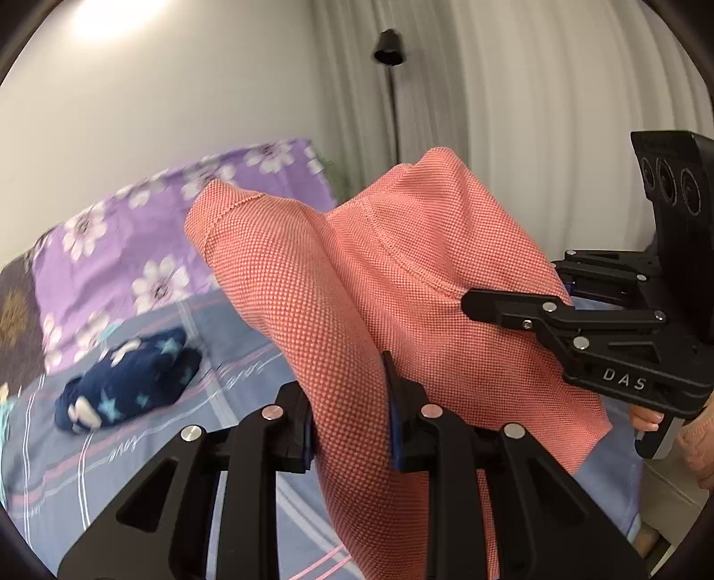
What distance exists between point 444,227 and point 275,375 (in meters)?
0.333

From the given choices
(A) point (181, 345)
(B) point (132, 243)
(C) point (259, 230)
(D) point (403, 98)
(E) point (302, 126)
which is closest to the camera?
(C) point (259, 230)

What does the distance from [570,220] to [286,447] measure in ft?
3.455

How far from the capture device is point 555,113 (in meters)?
0.581

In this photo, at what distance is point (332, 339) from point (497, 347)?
9.3 centimetres

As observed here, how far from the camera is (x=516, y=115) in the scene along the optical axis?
70.6 centimetres

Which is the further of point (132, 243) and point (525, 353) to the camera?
point (132, 243)

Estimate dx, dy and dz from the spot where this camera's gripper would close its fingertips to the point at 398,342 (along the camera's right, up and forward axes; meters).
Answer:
(0.024, 0.007, 0.011)

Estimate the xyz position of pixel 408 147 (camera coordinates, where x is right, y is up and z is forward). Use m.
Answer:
(0.251, 0.663, 1.136)

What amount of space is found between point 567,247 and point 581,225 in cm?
10.8

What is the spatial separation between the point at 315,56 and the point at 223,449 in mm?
1856

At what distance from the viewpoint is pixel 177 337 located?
1.465 ft

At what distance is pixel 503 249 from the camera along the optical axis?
122mm

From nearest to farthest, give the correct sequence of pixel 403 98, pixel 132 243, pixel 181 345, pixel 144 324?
1. pixel 181 345
2. pixel 144 324
3. pixel 132 243
4. pixel 403 98

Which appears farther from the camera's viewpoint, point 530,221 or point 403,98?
point 403,98

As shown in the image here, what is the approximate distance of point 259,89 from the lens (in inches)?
43.65

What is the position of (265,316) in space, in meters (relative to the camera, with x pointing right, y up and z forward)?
(-0.032, -0.010, 0.094)

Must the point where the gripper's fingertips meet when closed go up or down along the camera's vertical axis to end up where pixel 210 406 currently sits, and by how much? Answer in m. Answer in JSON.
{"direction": "down", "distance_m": 0.134}

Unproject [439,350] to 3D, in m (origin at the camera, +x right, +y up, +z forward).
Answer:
(0.045, -0.032, 0.138)

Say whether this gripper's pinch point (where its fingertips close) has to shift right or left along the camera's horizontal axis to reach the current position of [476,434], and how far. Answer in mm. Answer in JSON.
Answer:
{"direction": "right", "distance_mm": 38}

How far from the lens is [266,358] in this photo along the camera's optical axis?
0.425 meters

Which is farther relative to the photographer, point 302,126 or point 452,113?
point 302,126

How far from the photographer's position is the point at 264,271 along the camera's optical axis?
0.319 ft

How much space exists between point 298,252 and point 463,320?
90mm

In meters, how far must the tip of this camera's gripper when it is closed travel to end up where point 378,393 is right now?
0.044

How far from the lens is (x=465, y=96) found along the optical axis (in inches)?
32.48

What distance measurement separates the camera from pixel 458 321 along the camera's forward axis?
0.450 ft
